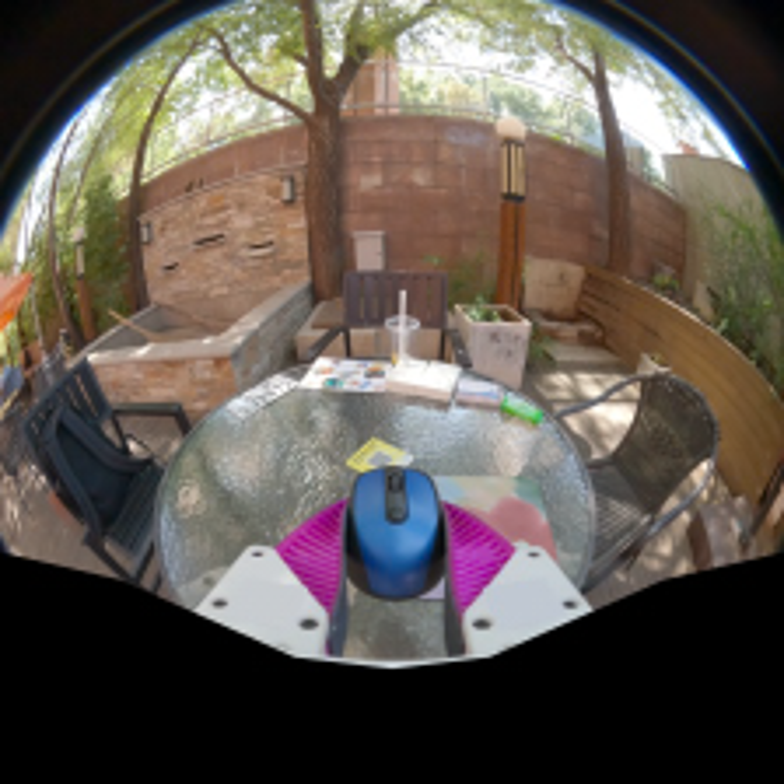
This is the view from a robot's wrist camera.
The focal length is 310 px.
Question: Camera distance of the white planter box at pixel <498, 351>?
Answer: 1856 millimetres.

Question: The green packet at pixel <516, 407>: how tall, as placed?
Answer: 17 millimetres.

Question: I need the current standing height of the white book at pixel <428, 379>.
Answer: 28 millimetres.

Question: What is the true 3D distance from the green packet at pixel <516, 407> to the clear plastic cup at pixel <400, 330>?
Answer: 327 millimetres.

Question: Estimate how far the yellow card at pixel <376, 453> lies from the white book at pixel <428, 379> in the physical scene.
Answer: 233 millimetres.

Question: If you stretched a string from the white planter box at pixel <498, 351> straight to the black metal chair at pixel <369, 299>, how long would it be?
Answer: 939 millimetres.

